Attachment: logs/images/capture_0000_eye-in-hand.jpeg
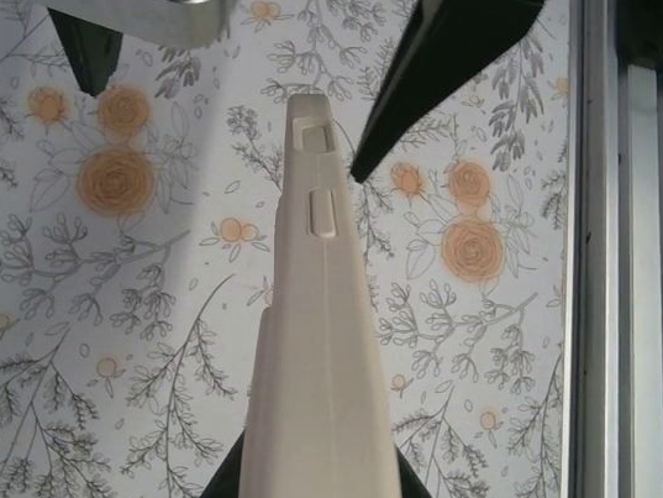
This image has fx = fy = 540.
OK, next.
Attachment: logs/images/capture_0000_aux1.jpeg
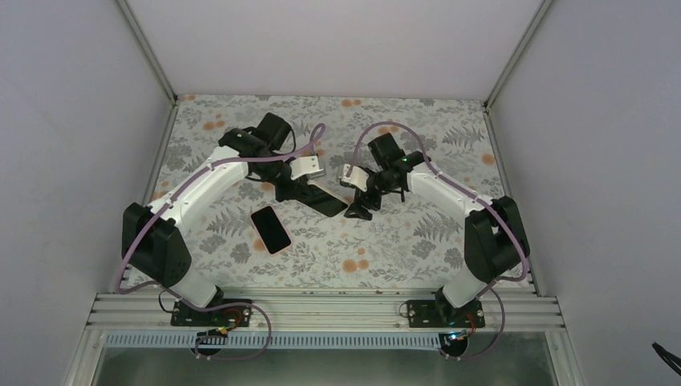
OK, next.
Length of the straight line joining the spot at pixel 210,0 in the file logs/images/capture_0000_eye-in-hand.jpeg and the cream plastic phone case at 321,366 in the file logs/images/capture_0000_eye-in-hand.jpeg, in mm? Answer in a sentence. It comes to 53mm.
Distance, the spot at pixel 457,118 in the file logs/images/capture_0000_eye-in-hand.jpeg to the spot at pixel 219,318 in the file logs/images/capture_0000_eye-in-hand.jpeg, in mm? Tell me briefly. Somewhere around 189mm.
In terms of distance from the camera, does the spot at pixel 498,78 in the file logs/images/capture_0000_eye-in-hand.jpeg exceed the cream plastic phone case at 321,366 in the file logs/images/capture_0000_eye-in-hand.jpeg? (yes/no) yes
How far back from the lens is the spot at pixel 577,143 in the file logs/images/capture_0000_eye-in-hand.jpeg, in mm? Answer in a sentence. It's roughly 352mm from the lens.
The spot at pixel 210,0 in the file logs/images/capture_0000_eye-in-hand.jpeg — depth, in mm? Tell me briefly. Looks like 74mm.
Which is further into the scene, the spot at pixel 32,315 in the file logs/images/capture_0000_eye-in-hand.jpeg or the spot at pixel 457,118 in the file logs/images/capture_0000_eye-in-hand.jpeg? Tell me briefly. Farther: the spot at pixel 457,118 in the file logs/images/capture_0000_eye-in-hand.jpeg
